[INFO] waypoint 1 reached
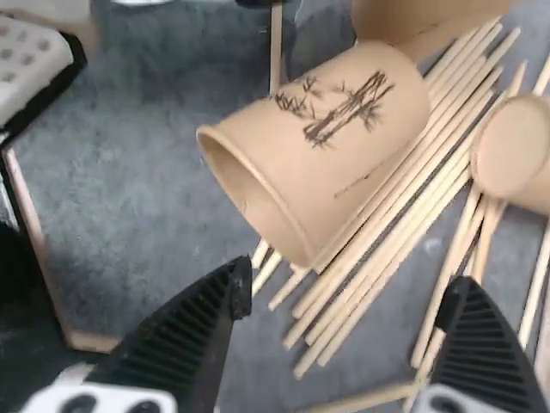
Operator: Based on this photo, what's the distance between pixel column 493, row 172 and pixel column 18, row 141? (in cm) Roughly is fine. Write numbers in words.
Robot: twenty-five centimetres
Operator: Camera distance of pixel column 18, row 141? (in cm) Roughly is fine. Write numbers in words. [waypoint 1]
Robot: nineteen centimetres
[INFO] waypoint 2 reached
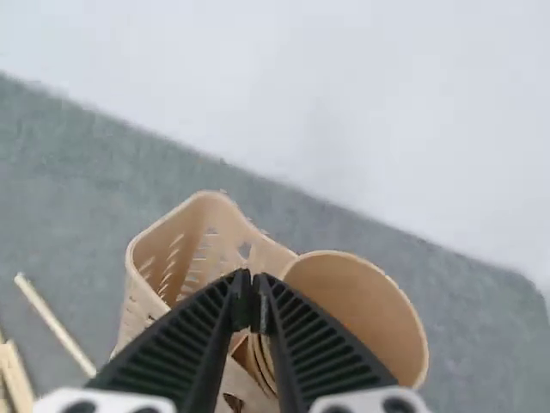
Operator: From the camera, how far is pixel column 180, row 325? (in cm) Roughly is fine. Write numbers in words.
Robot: ten centimetres
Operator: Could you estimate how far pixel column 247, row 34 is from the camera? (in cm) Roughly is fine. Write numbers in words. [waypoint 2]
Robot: thirty-eight centimetres
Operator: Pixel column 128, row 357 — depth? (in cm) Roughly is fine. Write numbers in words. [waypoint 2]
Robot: eight centimetres
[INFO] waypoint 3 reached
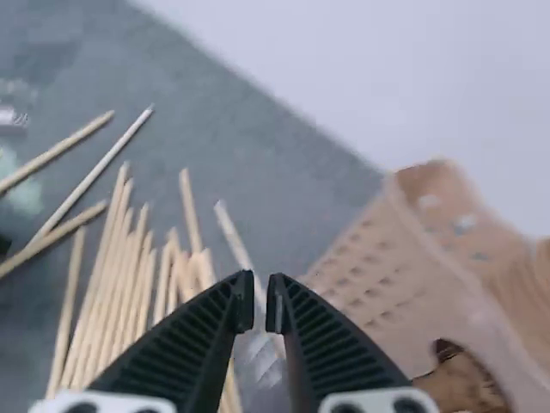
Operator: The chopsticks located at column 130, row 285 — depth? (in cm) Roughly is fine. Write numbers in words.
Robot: twenty-nine centimetres
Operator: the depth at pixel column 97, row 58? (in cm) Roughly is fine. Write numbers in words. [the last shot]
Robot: forty-one centimetres
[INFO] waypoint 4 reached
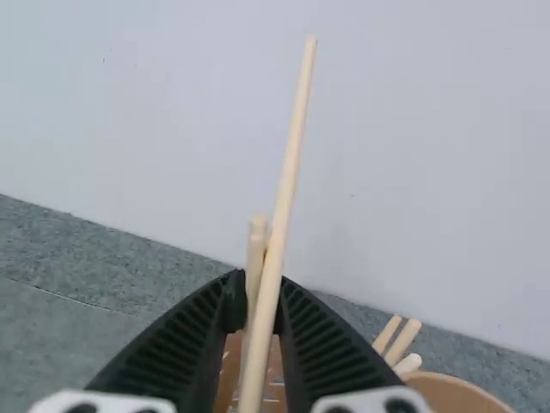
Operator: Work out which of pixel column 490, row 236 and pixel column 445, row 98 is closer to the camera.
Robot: pixel column 445, row 98
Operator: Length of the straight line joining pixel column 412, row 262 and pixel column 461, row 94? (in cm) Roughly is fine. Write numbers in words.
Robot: nineteen centimetres
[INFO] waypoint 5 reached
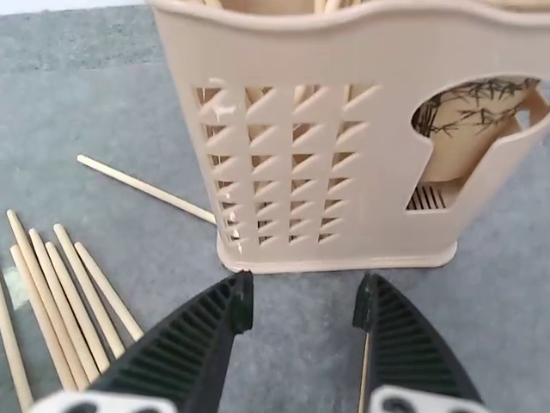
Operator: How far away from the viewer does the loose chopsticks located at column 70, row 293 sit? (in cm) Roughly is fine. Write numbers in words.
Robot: twenty-three centimetres
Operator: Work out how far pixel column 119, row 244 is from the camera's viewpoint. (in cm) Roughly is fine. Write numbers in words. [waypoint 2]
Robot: thirty-seven centimetres
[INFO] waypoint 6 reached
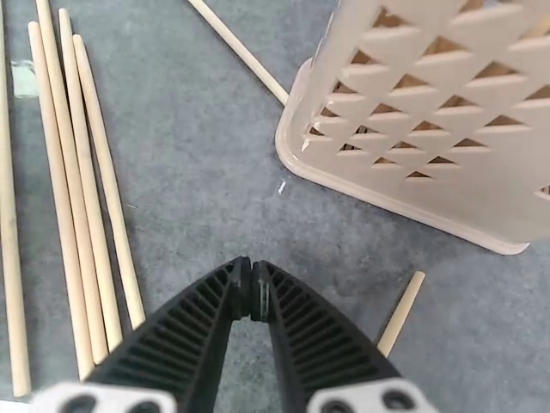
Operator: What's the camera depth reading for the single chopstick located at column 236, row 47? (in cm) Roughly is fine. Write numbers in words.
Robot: twenty-one centimetres
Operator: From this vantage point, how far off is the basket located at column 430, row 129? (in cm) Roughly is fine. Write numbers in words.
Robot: thirteen centimetres
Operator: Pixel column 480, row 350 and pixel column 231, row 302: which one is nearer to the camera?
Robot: pixel column 231, row 302
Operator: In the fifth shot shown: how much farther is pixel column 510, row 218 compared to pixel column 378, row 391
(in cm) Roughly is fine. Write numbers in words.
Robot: fifteen centimetres
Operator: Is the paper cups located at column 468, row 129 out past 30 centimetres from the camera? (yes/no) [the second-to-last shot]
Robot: no
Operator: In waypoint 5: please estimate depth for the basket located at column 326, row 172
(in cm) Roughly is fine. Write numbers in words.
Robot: sixteen centimetres
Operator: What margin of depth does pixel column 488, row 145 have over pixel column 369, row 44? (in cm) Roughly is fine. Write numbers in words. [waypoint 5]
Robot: five centimetres
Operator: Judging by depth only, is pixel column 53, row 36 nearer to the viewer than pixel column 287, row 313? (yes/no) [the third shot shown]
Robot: no
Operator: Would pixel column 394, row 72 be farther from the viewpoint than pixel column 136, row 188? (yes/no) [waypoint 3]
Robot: yes
